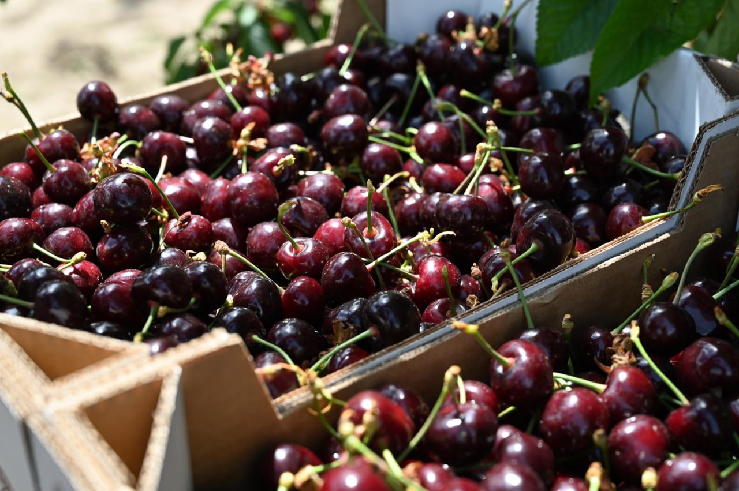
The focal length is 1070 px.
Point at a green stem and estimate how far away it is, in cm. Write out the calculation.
Position in the image: (648, 301)
Endpoints: (612, 334), (677, 273)
Apparent span = √((677 - 612)² + (334 - 273)²) = 89 px
Physical span ≈ 3.7 cm
Depth = focal length · physical span / apparent span = 1070 · 3.7 / 89 = 44.5 cm
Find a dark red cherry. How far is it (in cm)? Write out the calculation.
Position in the image: (638, 446)
Endpoints: (617, 475), (657, 419)
Apparent span = √((657 - 617)² + (475 - 419)²) = 69 px
Physical span ≈ 2.5 cm
Depth = focal length · physical span / apparent span = 1070 · 2.5 / 69 = 38.8 cm
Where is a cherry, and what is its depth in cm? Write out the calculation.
Position in the image: (383, 422)
Endpoints: (351, 397), (409, 441)
Apparent span = √((409 - 351)² + (441 - 397)²) = 73 px
Physical span ≈ 2.6 cm
Depth = focal length · physical span / apparent span = 1070 · 2.6 / 73 = 38.1 cm
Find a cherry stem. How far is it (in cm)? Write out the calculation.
Position in the image: (434, 409)
Endpoints: (402, 460), (457, 366)
Apparent span = √((457 - 402)² + (460 - 366)²) = 109 px
Physical span ≈ 3.9 cm
Depth = focal length · physical span / apparent span = 1070 · 3.9 / 109 = 38.3 cm
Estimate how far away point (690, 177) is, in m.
0.500
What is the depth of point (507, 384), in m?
0.410
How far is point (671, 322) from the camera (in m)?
0.440
